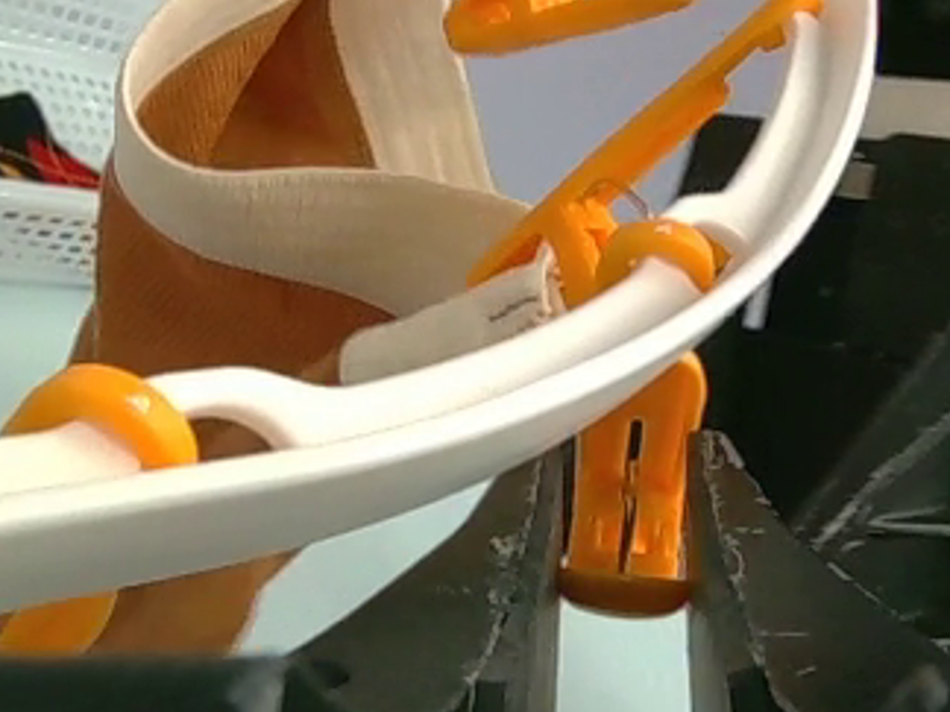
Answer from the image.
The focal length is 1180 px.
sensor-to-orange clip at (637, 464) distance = 14 centimeters
